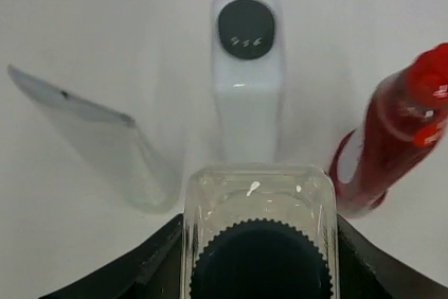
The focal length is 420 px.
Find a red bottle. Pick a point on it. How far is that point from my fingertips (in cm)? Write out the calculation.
Where the fingertips would meet: at (258, 224), depth ≈ 14.9 cm
Red bottle: at (404, 125), depth ≈ 24.0 cm
Ahead = object depth - fingertip depth = 24.0 - 14.9 = 9.1 cm
Right of the fingertips ≈ 8.5 cm
Down from the fingertips ≈ -4.6 cm
Total distance = sqrt(ahead^2 + right^2 + down^2) = sqrt(9.1^2 + 8.5^2 + (-4.6)^2) = 13.3 cm
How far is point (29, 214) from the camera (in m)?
0.39
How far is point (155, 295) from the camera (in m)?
0.10
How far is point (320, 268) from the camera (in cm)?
10.5
